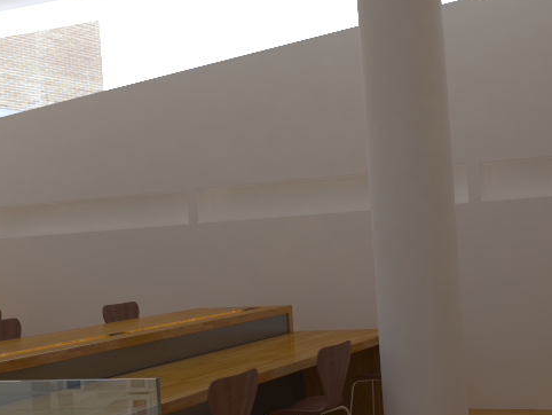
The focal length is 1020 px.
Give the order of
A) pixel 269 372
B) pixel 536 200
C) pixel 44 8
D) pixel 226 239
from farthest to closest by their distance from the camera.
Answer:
pixel 44 8 > pixel 226 239 > pixel 536 200 > pixel 269 372

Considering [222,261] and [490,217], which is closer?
[490,217]

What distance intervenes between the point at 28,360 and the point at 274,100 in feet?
11.2

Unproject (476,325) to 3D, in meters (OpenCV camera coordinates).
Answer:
(1.34, 0.78, 6.68)

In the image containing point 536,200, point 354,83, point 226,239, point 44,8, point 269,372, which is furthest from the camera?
point 44,8

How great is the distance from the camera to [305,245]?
7.28 metres

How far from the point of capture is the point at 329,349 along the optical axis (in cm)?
484

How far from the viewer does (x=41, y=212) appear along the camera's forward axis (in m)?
8.67

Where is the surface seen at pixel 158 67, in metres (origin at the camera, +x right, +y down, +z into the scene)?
(-0.90, -1.08, 8.00)

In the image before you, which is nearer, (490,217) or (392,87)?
(392,87)

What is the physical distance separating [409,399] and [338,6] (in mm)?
3372

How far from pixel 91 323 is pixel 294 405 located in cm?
340

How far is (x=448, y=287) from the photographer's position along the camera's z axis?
4.92 m

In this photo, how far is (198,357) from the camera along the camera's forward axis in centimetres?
560

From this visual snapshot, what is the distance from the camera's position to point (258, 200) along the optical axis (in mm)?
7706

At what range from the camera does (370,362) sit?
21.2 feet

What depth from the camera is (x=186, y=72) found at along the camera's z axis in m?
7.74

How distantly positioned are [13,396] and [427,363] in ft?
6.73

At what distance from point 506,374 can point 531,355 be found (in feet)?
0.70

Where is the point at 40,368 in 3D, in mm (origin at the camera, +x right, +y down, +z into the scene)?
(-1040, 716, 4575)

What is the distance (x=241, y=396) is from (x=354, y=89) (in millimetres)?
3472

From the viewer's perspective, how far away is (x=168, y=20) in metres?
7.96

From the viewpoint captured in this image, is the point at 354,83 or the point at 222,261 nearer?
the point at 354,83
